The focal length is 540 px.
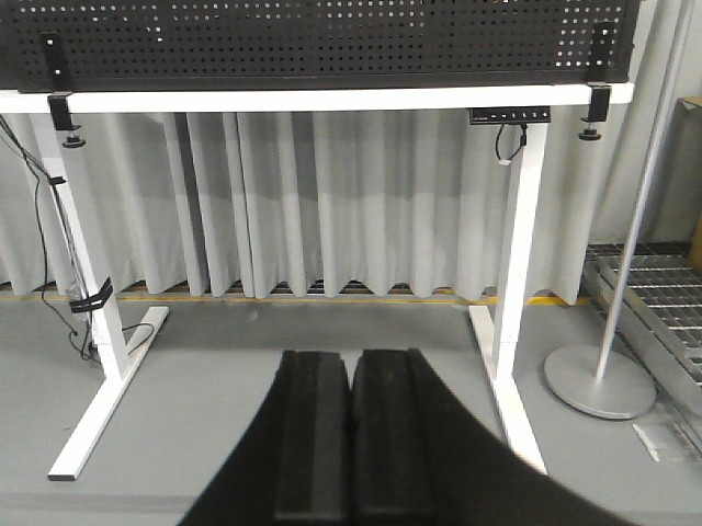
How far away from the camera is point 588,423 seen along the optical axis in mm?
1364

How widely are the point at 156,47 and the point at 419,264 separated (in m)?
1.147

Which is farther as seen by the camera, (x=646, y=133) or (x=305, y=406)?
(x=646, y=133)

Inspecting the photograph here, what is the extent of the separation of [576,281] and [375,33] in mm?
1243

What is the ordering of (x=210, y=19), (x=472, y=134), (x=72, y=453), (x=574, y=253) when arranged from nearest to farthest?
(x=210, y=19) < (x=72, y=453) < (x=472, y=134) < (x=574, y=253)

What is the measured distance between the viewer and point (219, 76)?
885 millimetres

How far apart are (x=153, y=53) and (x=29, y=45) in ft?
0.647

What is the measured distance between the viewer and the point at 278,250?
184.4 cm

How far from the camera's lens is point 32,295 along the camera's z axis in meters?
1.927

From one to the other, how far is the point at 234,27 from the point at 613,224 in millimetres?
1547

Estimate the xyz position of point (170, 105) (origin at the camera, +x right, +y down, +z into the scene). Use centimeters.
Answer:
(-29.1, -23.0, 88.6)

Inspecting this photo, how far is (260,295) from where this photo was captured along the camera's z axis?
1851 millimetres

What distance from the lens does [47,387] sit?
4.994 ft

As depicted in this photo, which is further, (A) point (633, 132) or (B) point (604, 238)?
(B) point (604, 238)

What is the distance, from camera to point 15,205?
1786 mm

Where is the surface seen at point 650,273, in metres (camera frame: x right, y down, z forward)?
(0.937, 0.083, 1.698)

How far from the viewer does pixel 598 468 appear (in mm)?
1243

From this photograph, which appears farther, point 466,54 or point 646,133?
point 646,133

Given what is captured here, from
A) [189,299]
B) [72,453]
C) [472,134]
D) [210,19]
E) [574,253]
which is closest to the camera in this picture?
[210,19]

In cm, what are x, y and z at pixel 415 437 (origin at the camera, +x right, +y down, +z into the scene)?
(1.0, 3.0, 8.5)

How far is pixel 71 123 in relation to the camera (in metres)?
0.896

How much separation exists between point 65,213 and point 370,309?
0.977 meters

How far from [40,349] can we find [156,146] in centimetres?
71.8
